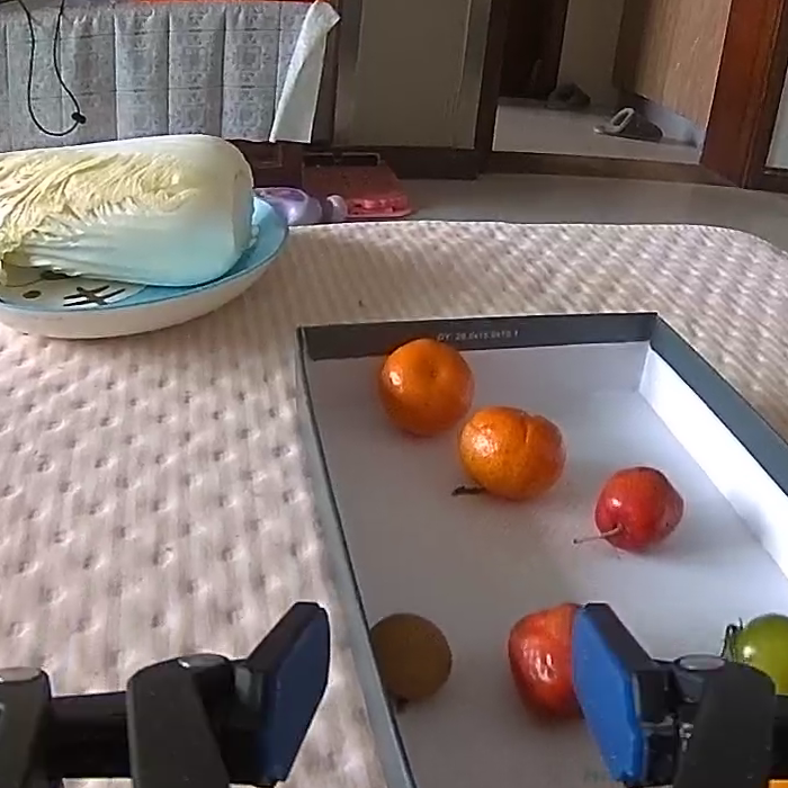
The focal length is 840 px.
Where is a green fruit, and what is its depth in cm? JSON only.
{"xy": [770, 643], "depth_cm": 23.7}
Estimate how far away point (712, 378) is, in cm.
34.8
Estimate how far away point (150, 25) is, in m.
1.465
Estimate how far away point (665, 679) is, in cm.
11.0
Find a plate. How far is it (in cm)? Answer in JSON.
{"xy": [119, 312], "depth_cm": 37.4}
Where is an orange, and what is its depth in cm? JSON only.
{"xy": [427, 384], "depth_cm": 34.1}
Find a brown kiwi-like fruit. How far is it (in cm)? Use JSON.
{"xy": [413, 657], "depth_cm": 23.6}
